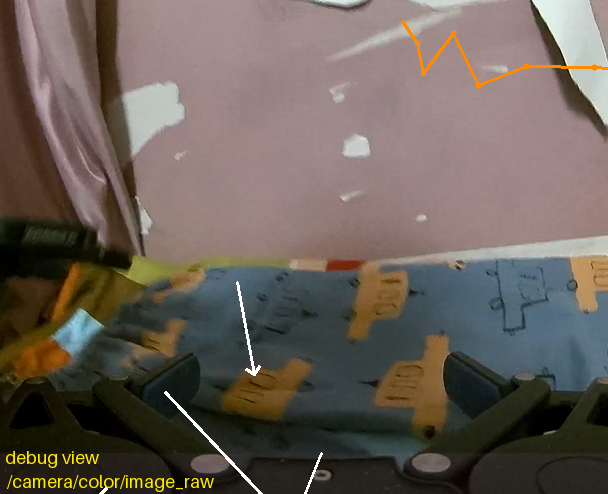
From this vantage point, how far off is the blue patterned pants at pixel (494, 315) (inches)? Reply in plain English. 9.4 inches, roughly.
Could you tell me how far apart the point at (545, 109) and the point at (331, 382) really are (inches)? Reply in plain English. Estimated: 11.9 inches.
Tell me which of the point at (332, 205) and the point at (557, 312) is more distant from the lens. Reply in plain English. The farther one is the point at (332, 205).
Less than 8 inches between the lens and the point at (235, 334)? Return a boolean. False
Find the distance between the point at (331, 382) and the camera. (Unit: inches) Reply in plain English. Maybe 9.0 inches.
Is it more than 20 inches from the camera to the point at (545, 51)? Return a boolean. False
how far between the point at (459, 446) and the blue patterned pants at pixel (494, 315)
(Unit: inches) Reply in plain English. About 8.3 inches.
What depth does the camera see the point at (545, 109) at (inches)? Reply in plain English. The depth is 11.1 inches.
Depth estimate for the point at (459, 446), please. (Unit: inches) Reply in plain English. The depth is 2.3 inches.
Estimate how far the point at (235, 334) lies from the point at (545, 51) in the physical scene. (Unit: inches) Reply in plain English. My estimate is 14.8 inches.
